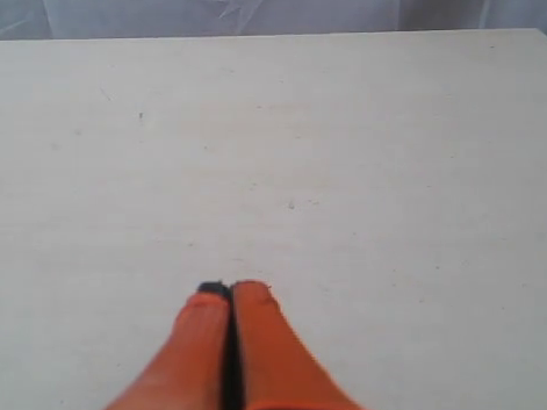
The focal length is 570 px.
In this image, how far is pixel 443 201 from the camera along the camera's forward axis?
1.394ft

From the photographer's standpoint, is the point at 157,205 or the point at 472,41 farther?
the point at 472,41

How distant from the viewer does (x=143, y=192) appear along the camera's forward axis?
1.397ft

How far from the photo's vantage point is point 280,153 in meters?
0.47

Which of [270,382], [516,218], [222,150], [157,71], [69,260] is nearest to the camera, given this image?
[270,382]

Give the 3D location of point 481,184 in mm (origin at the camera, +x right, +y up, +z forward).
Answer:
(155, 16, 441)

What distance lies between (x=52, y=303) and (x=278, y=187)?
0.18 meters

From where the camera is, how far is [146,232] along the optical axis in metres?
0.39

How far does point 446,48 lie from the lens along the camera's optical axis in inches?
24.64

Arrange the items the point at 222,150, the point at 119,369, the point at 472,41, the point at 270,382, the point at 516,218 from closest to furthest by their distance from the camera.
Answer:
the point at 270,382, the point at 119,369, the point at 516,218, the point at 222,150, the point at 472,41

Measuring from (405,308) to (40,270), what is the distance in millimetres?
228

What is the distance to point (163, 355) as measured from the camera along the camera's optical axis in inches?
3.39

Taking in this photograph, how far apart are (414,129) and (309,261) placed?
0.19 metres

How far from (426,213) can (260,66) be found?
259 millimetres

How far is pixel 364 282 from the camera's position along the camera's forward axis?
0.36 metres

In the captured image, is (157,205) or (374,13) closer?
(157,205)

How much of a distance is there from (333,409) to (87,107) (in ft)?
1.62

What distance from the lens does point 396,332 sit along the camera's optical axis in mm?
335

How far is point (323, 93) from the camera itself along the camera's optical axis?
54.6 centimetres

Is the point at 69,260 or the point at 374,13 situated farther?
the point at 374,13

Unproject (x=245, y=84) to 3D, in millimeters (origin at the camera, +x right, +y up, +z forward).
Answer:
(-27, 119, 559)

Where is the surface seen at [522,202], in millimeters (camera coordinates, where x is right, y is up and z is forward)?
(177, 2, 425)

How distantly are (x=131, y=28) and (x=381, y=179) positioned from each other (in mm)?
464
